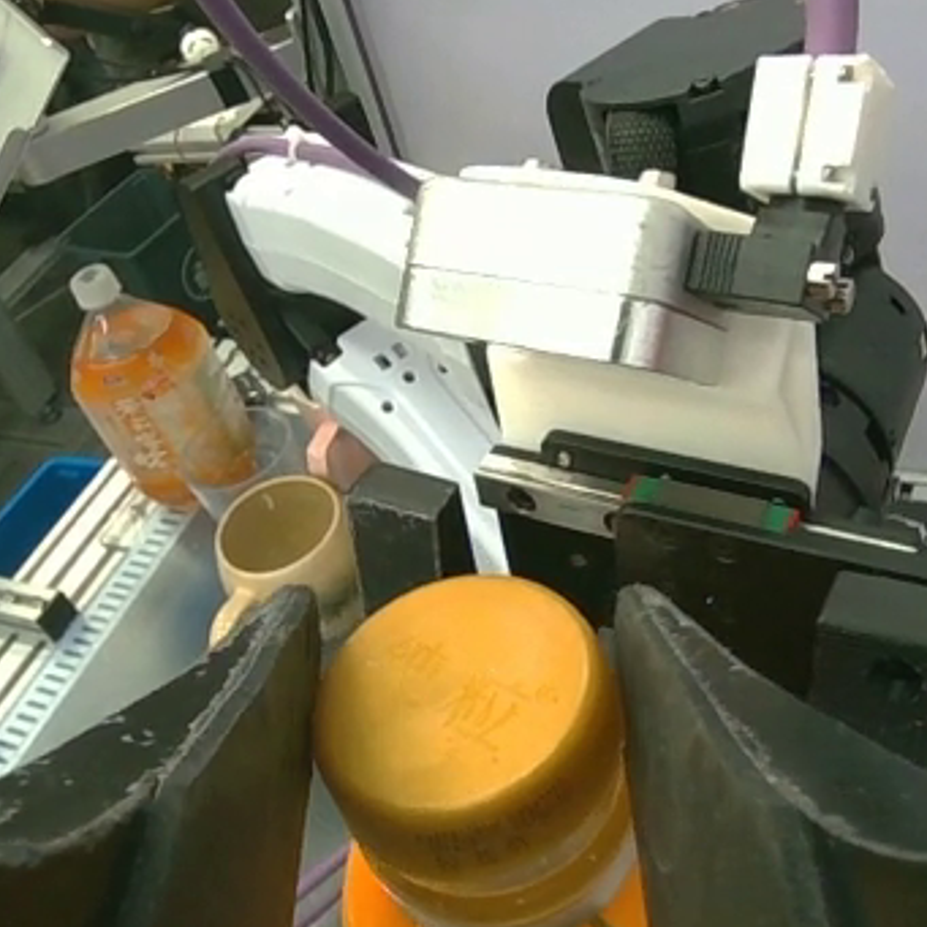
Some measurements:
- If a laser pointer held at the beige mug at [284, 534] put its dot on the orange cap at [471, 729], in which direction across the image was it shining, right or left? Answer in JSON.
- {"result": "right"}
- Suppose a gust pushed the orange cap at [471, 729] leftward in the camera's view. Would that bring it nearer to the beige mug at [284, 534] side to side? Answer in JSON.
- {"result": "yes"}
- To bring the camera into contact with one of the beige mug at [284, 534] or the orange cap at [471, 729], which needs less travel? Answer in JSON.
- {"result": "the orange cap"}
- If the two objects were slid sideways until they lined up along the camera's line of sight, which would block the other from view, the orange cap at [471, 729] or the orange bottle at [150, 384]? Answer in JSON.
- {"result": "the orange cap"}
